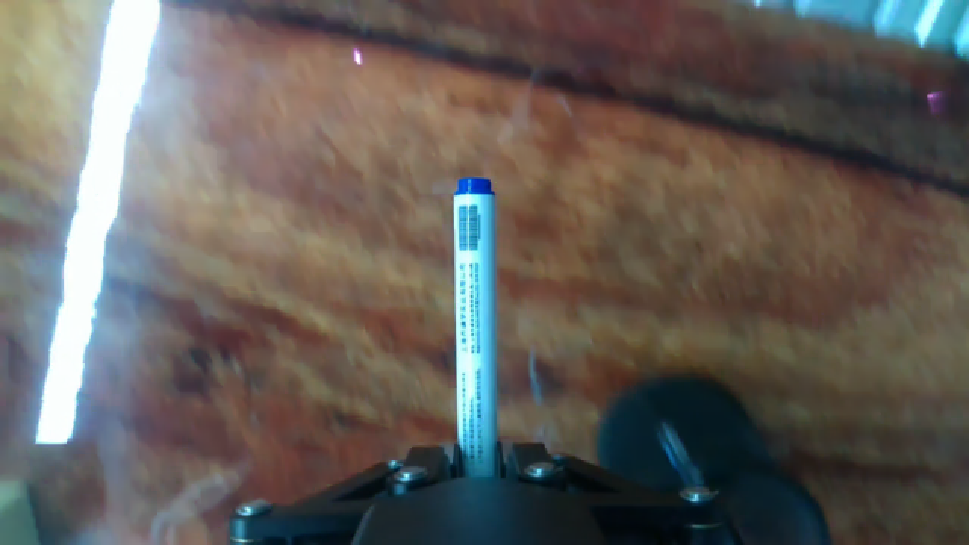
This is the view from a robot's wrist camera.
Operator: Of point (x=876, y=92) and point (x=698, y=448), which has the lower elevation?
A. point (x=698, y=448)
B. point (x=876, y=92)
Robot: B. point (x=876, y=92)
